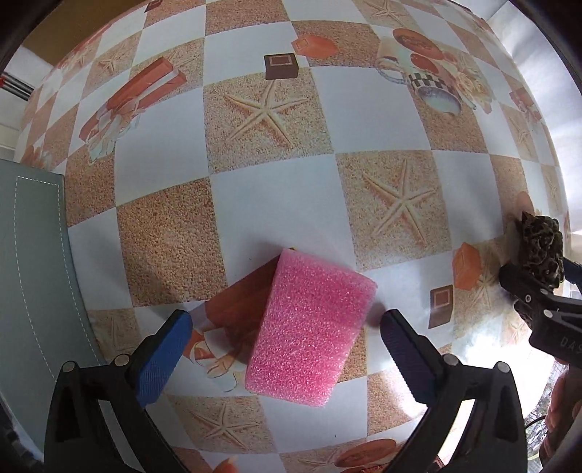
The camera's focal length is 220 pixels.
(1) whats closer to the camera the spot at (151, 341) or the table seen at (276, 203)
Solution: the spot at (151, 341)
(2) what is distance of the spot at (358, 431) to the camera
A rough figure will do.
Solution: 11cm
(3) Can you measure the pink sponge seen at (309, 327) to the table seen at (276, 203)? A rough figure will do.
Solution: 6cm
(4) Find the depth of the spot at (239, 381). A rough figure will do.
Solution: 11cm
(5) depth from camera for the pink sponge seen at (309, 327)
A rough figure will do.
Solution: 9cm
